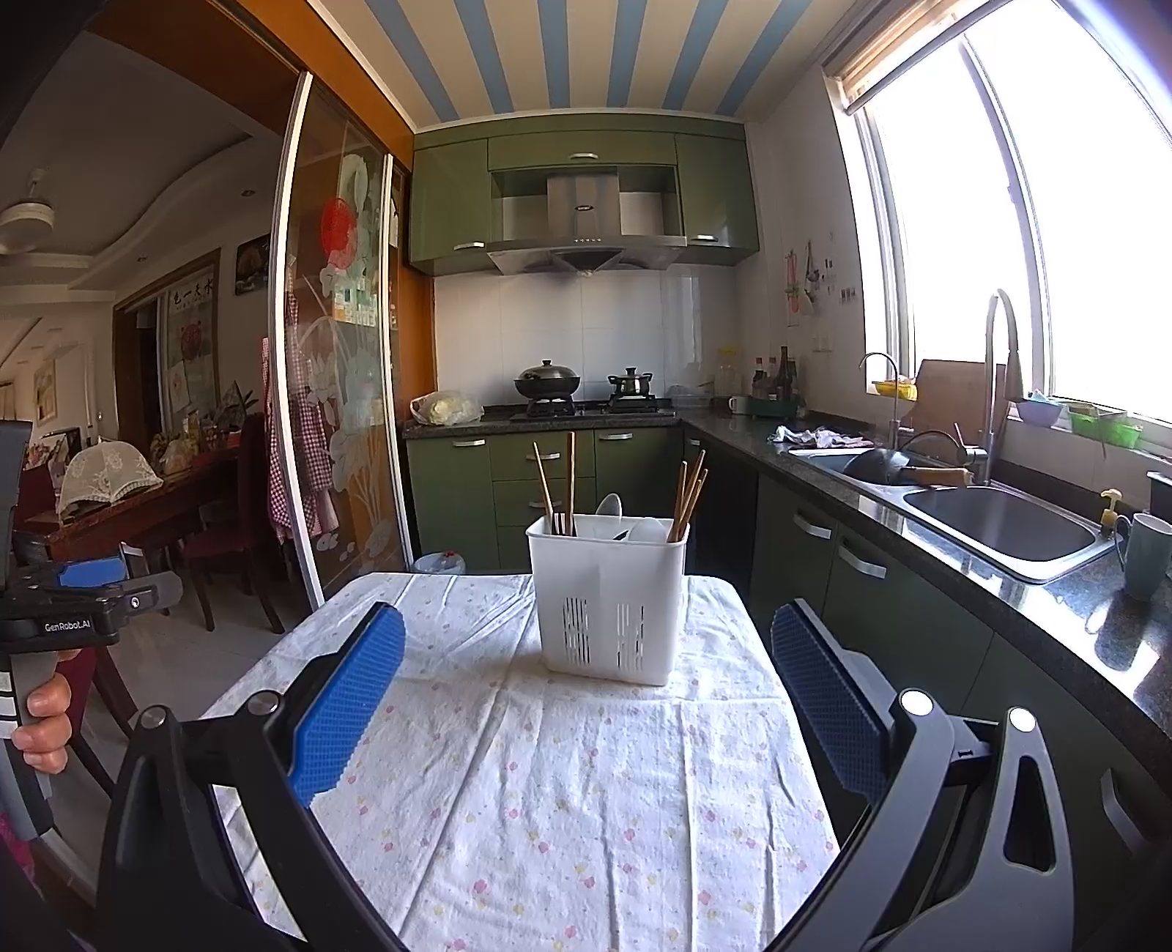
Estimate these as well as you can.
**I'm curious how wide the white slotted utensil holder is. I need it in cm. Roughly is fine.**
14 cm

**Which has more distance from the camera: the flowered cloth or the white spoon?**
the white spoon

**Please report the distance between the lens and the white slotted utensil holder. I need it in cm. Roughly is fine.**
40 cm

